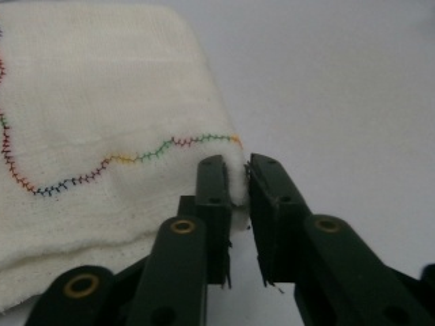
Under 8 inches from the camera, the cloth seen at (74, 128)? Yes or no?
yes

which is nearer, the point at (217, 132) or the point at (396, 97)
the point at (217, 132)

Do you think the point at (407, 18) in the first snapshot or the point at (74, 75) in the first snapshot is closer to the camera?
the point at (74, 75) in the first snapshot

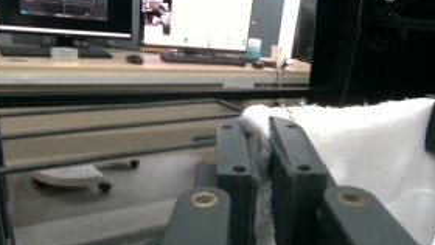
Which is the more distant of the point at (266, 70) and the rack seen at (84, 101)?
the point at (266, 70)

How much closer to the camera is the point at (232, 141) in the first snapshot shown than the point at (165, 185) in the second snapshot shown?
73.1 inches

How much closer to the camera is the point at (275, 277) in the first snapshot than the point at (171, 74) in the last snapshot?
53.4 inches

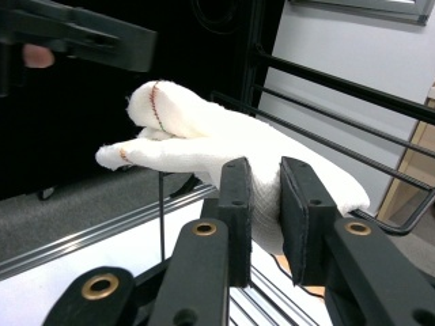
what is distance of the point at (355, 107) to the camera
50.8 inches

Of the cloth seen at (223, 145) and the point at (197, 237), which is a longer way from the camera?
the cloth seen at (223, 145)

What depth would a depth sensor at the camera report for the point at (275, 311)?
14.5 inches

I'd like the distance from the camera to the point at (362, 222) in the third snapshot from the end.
5.6 inches

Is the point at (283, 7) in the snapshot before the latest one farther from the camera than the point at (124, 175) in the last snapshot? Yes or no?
yes

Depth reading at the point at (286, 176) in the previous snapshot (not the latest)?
3.0 inches

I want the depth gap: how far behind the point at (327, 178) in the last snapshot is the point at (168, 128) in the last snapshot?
1.4 inches

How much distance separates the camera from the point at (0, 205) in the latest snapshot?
55.3 inches

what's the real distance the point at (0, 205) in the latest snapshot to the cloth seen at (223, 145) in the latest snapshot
64.4 inches

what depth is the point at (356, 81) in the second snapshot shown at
59.4 inches

